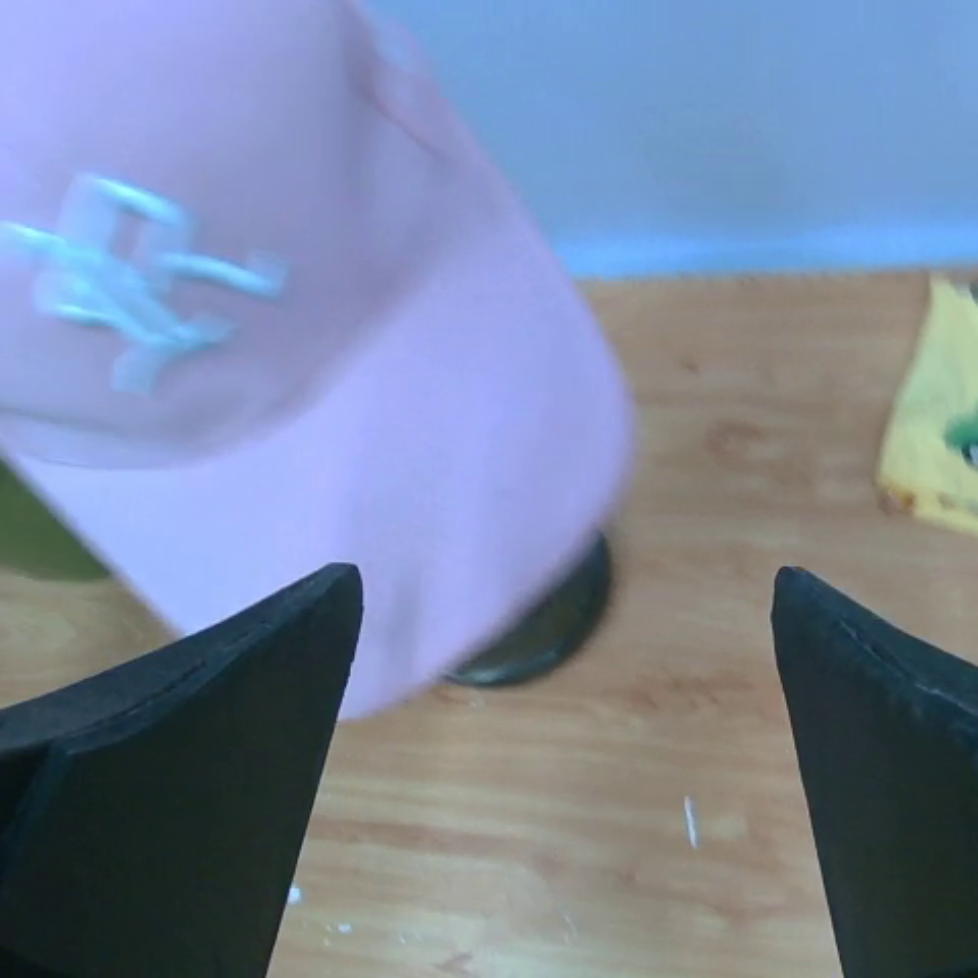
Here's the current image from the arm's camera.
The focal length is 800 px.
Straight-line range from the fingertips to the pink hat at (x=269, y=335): 0.094 m.
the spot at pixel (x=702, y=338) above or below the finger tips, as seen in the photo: Above.
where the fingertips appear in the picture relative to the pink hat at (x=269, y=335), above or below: Below.
